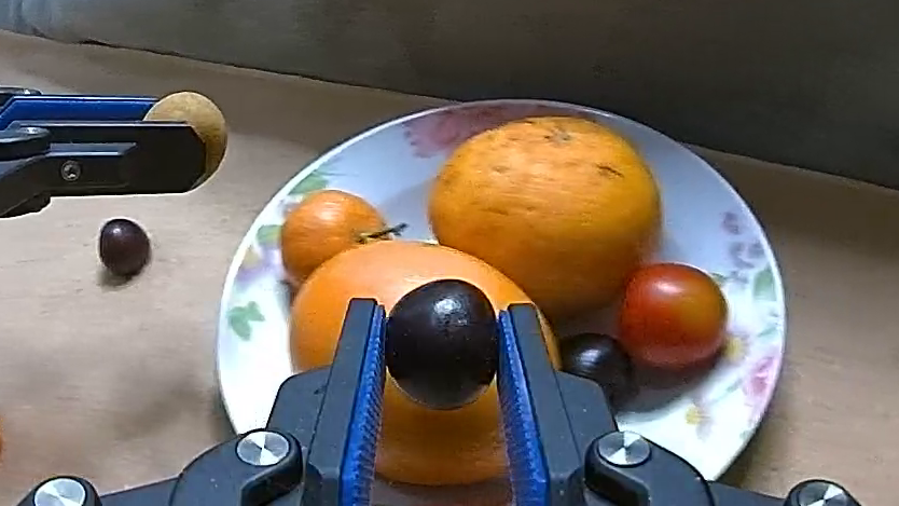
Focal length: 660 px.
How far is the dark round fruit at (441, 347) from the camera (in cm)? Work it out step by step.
True size ≈ 2.4 cm
Edges: (441, 279), (441, 409)
Size in the image = 409 - 279 = 130 px
Depth = focal length × true size / size in the image = 660 × 2.4 / 130 = 12.2 cm
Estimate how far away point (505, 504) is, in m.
0.16
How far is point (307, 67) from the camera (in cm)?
30.1
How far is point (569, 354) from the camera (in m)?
0.18
